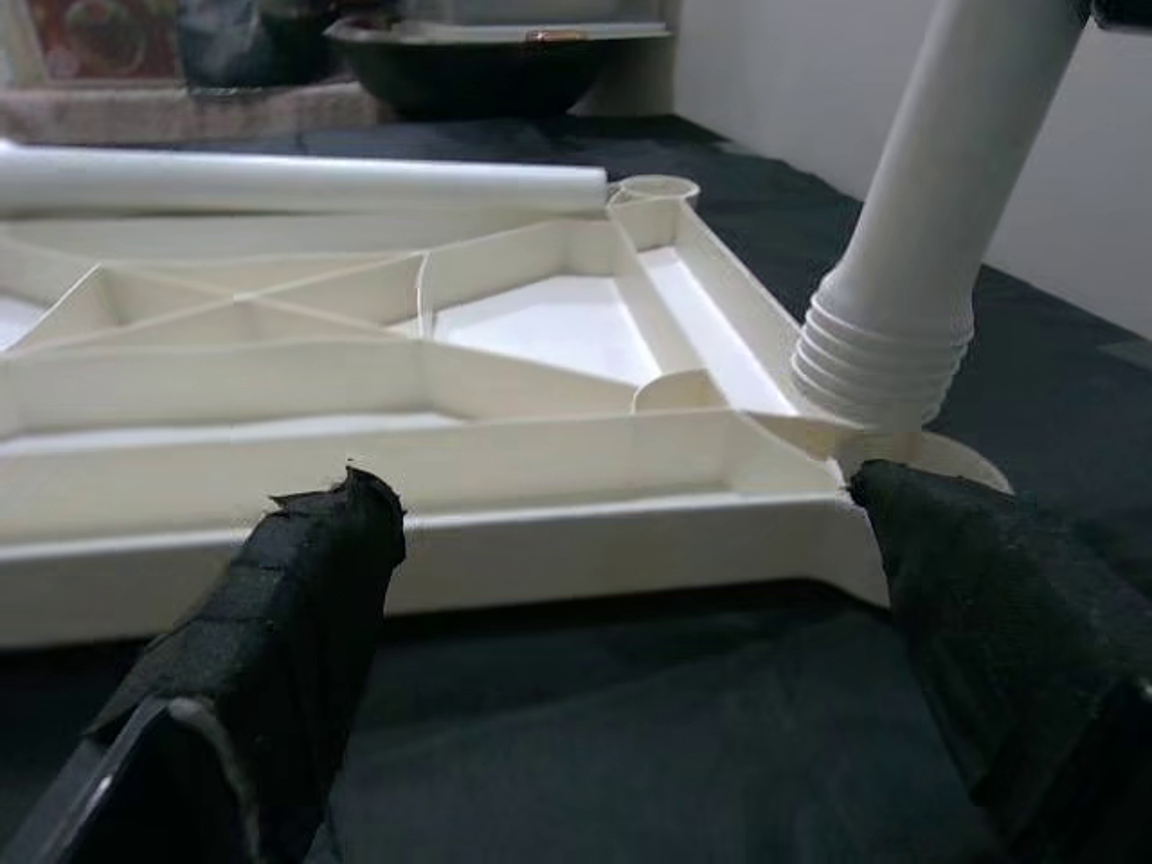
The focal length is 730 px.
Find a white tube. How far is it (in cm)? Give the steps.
Pixel: (886, 337)
Edges: (876, 178), (998, 222)
Apparent size = √((998 - 876)² + (222 - 178)²) = 130 px
True size ≈ 3.9 cm
Depth = focal length × true size / apparent size = 730 × 3.9 / 130 = 21.9 cm
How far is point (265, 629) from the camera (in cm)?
6.3
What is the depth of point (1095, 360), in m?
0.381
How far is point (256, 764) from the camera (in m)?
0.062
